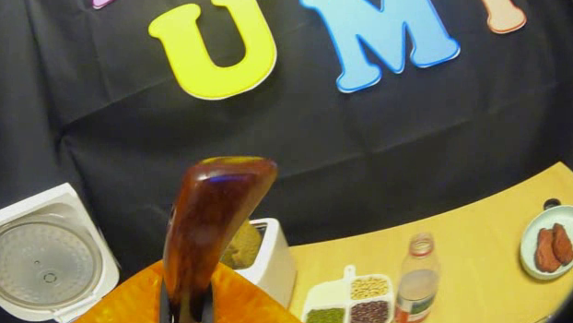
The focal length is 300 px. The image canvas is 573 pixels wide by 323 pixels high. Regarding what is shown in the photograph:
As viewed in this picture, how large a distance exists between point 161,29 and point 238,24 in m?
0.220

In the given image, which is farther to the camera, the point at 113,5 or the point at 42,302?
the point at 113,5

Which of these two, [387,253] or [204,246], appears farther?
[387,253]

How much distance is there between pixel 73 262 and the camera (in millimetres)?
357

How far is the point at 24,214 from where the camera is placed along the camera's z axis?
27.9 cm

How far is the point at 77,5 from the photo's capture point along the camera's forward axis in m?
0.662

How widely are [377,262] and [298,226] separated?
0.296 m

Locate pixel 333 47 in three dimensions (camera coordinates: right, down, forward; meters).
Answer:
(0.128, -0.289, 0.644)

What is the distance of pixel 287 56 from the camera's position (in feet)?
2.195

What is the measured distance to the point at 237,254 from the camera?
464mm

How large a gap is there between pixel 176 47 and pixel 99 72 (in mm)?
283

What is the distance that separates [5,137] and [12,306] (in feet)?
2.360

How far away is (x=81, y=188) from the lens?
0.876 m

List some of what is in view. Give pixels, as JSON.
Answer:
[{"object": "small bottle", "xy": [416, 285]}]

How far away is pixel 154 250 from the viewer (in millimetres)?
922

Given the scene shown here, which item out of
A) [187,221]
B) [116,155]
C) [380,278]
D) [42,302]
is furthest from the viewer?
[116,155]

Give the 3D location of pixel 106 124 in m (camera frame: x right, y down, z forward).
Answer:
(-0.553, -0.128, 0.790)

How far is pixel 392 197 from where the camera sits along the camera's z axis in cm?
72.8
